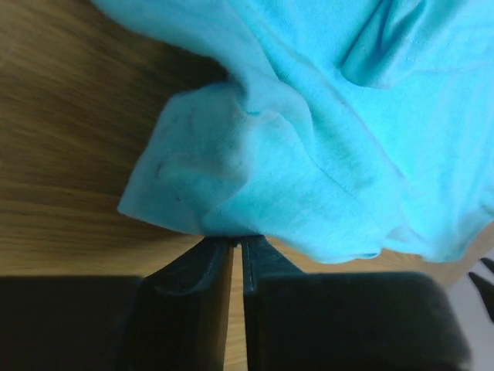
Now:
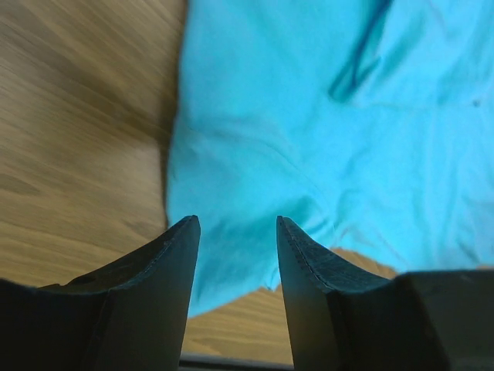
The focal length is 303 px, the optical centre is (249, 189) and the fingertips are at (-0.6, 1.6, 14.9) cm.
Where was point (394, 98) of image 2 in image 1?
[437, 60]
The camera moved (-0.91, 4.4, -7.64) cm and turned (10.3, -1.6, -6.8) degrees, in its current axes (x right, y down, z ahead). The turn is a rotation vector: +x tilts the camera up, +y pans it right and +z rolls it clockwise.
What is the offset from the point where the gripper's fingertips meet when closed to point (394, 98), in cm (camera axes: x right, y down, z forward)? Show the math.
In image 1: (437, 60)
Lens distortion: small
With the camera's turn undone = (437, 60) rotated by (-10.3, 1.6, 6.8) degrees = (449, 141)
Disparity in x = 449 − 394 = 55 px
Pixels from centre = 449 − 249 = 200 px
Depth = (focal length × move right − pixels from centre × move ahead) ÷ disparity = (303 × (-0.91) − 200 × (-7.64)) ÷ 55 = (-275.73 − (-1528)) ÷ 55 = 1252.27 ÷ 55 = 22.8 cm
Right of the camera ≈ 11.0 cm
Down from the camera ≈ -6.9 cm
Offset = (right, down, depth) − fingertips = (11.0, -6.9, 22.8) − (-0.6, 1.6, 14.9) = (11.6, -8.5, 7.9) cm
If I closed now, would that point be between the fingertips? no
